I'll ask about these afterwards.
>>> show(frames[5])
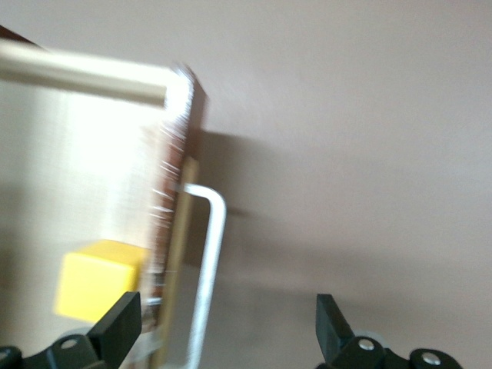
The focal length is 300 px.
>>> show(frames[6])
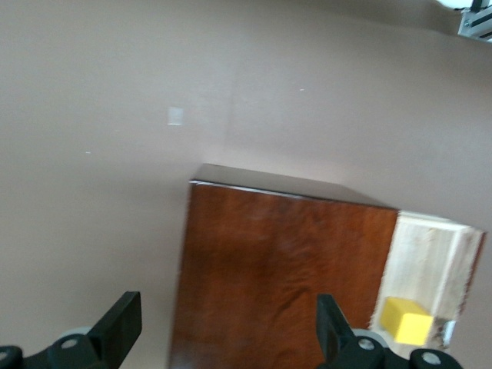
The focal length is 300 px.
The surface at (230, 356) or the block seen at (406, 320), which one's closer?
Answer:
Should be the surface at (230, 356).
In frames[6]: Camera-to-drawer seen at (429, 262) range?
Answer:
About 467 millimetres from the camera.
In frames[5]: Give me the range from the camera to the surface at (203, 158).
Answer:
About 387 millimetres from the camera.
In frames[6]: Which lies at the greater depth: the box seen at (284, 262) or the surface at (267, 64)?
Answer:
That would be the surface at (267, 64).
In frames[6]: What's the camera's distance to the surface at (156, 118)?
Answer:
It's about 517 millimetres away.
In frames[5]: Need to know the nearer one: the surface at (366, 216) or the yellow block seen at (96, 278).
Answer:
The yellow block seen at (96, 278) is the nearer one.
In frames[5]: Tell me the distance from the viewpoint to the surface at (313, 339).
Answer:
About 390 millimetres from the camera.
